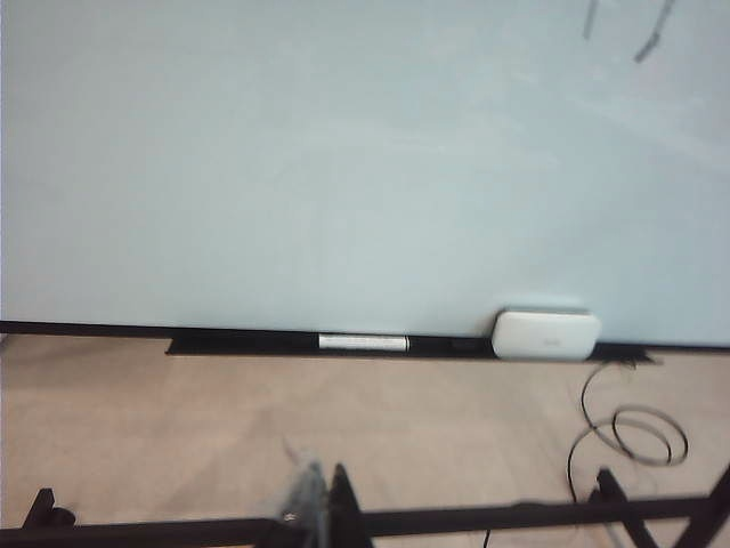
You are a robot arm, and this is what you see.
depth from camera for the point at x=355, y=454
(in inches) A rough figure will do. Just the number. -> 52
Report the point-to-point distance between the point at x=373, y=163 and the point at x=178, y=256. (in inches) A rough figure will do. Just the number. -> 9
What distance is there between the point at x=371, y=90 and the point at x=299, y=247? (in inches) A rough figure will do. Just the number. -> 7
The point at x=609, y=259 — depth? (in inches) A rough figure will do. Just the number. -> 24
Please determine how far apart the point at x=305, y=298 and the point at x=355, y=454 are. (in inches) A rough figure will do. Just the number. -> 34
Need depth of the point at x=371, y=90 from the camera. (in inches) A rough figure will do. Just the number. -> 19
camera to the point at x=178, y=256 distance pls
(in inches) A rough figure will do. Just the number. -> 21
